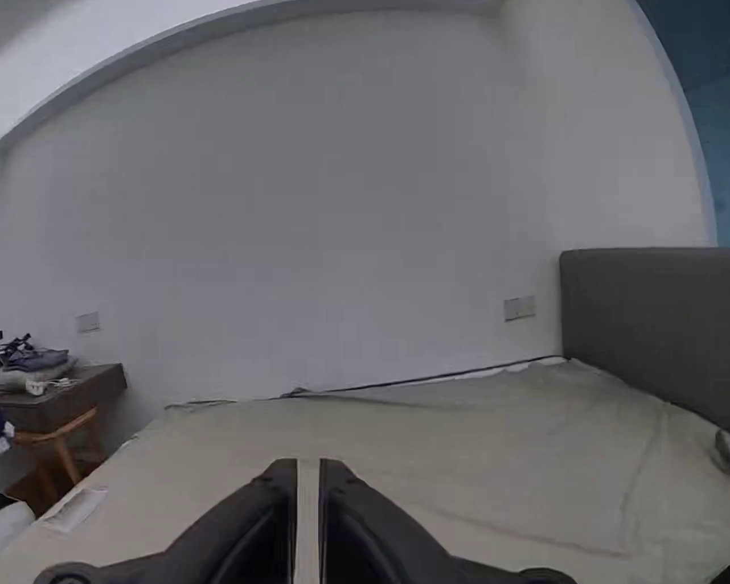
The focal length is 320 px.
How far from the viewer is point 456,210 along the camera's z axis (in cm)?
139.6

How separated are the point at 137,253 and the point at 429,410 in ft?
4.84

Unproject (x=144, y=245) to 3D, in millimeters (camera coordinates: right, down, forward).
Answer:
(-1038, -252, 1295)

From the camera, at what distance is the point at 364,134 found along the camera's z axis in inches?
52.92

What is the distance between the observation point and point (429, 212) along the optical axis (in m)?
1.39

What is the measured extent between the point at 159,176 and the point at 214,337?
835 mm

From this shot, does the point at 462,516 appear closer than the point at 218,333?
Yes

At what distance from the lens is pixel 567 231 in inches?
56.73

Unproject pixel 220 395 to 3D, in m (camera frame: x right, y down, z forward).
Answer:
(-0.683, 0.494, 1.378)

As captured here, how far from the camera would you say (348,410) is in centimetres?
117.4

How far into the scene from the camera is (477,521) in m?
0.54

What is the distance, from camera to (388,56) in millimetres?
1322

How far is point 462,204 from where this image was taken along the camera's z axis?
139.6cm

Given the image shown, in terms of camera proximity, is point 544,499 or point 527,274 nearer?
point 544,499

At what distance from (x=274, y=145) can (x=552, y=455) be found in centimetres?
152.5

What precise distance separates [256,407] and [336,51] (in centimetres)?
170.9

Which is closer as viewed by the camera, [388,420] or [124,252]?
[388,420]

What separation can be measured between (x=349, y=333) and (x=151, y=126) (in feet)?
4.68

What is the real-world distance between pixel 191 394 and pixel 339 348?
77.3cm

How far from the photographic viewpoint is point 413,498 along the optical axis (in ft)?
2.09

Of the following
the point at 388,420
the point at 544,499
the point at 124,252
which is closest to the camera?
the point at 544,499

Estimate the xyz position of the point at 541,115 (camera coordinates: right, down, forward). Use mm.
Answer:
(939, -917, 1390)

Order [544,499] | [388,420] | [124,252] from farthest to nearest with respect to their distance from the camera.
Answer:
[124,252], [388,420], [544,499]
